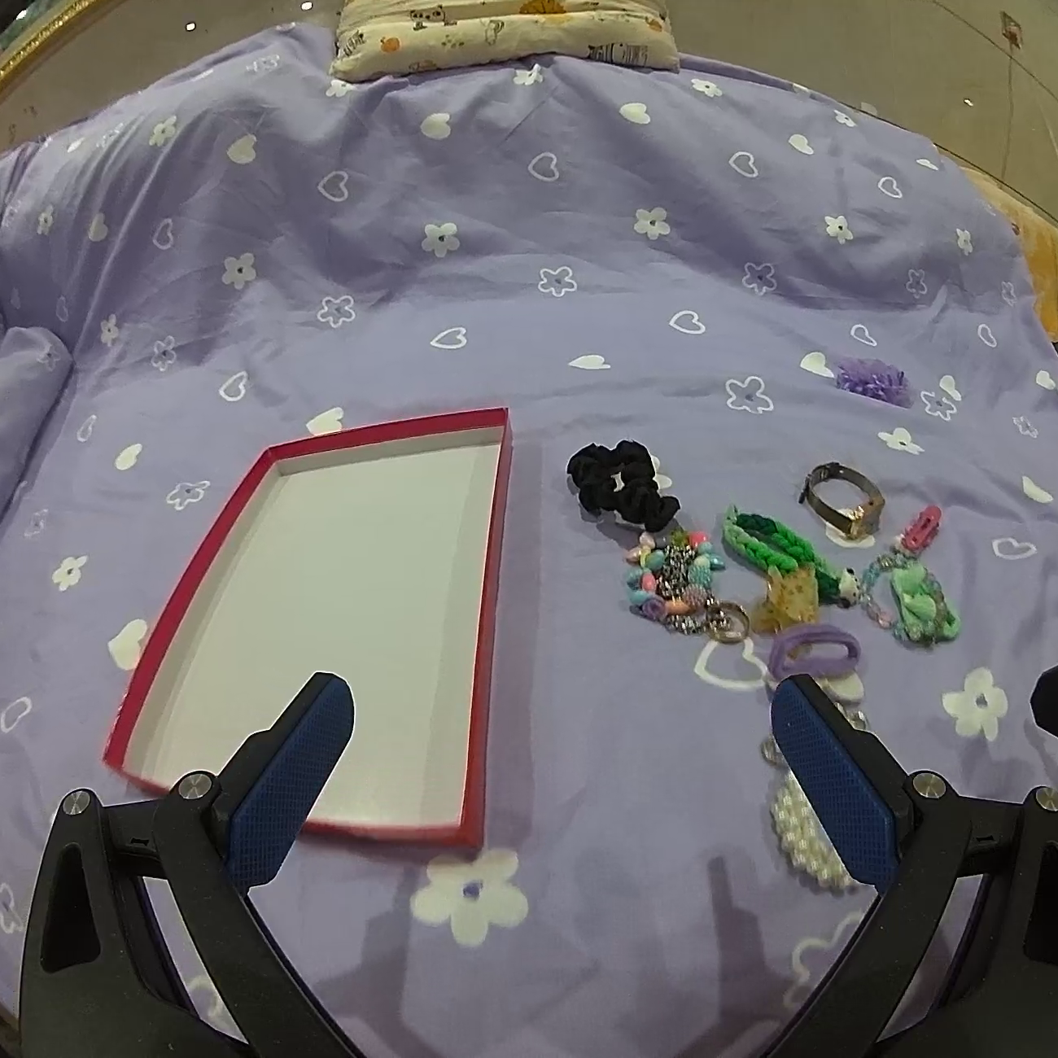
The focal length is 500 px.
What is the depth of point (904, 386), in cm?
39.1
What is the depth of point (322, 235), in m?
0.436
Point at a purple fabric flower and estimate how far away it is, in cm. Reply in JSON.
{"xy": [877, 380], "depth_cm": 38.6}
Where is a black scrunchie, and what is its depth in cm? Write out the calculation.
Position in the image: (596, 468)
Opposite edges: (587, 510), (653, 470)
Size in the image = √((653 - 587)² + (510 - 470)²) = 77 px
Real size ≈ 5.0 cm
Depth = focal length × real size / size in the image = 500 × 5.0 / 77 = 32.5 cm
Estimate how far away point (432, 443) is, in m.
0.368
